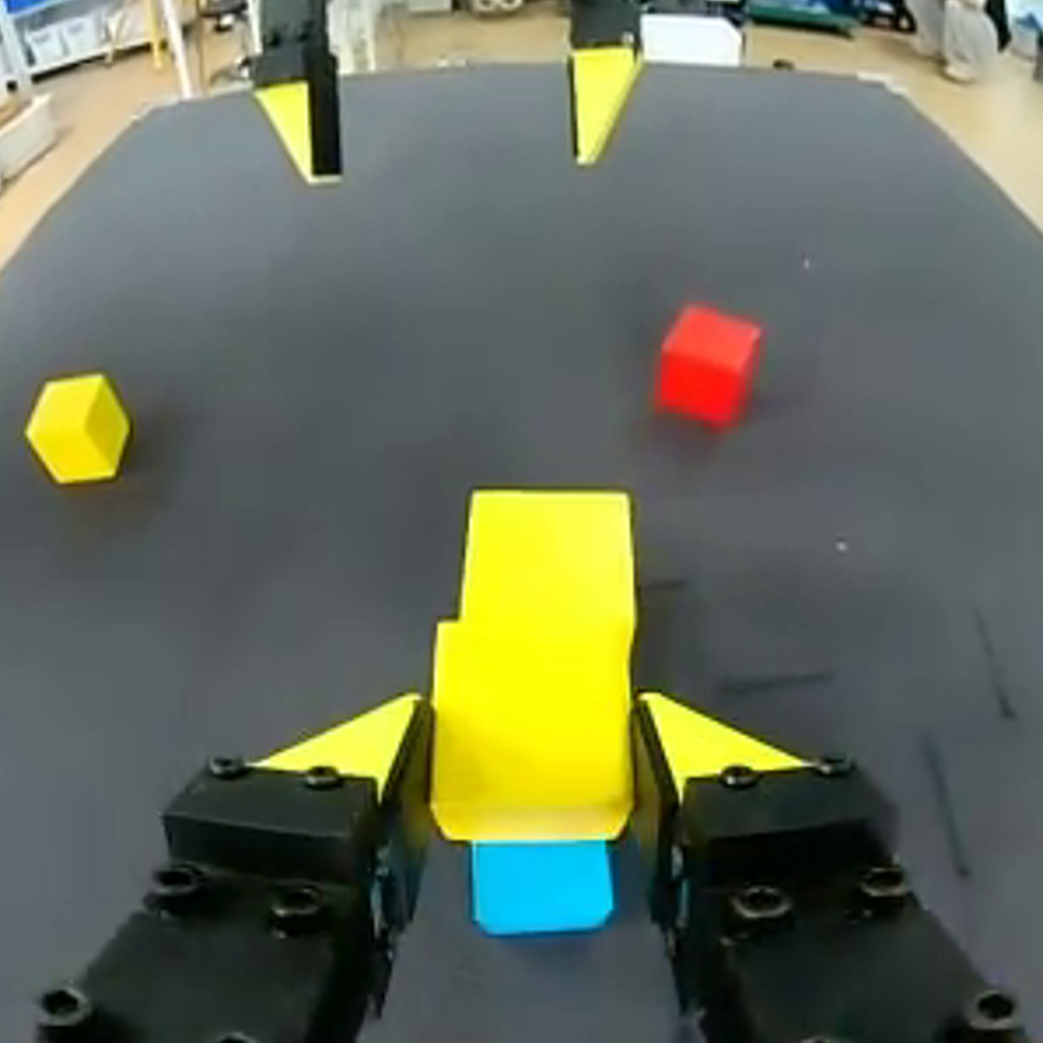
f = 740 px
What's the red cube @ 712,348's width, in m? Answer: roughly 0.032 meters
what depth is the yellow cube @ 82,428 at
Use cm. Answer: roughly 23.9 centimeters
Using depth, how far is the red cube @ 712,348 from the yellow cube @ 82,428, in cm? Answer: roughly 23.9 centimeters
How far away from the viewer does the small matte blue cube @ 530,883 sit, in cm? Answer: roughly 13.9 centimeters
